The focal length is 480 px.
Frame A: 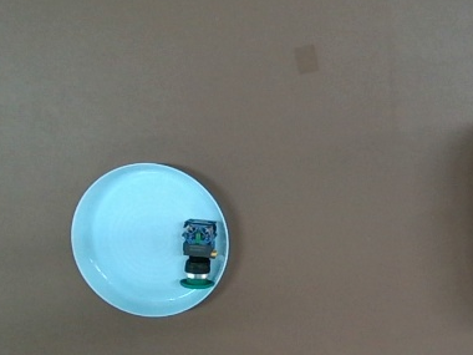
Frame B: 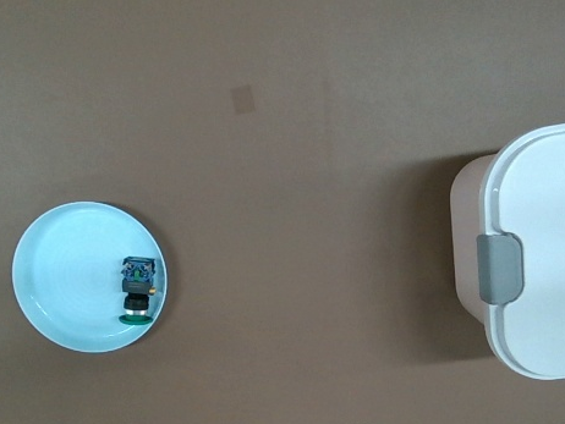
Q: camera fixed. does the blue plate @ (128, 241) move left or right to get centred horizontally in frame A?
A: right
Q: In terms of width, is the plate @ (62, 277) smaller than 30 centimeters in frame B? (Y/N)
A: Y
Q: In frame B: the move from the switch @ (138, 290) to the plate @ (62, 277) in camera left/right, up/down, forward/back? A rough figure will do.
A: left 10 centimeters, up 1 centimeter, forward 3 centimeters
